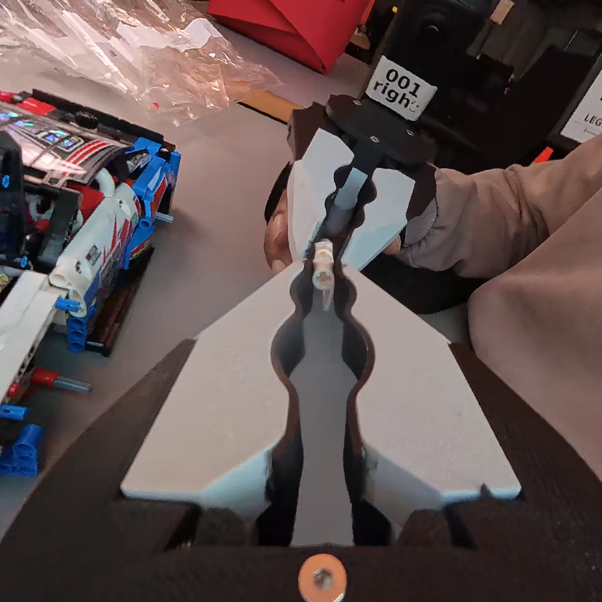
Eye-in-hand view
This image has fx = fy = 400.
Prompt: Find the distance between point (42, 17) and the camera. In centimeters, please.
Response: 48cm

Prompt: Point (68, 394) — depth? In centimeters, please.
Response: 19cm

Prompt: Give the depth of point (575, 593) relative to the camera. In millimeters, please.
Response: 50mm

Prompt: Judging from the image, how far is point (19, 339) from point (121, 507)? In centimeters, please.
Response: 13cm

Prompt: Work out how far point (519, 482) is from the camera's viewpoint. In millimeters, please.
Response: 63mm

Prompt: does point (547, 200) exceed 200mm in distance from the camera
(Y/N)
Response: Y

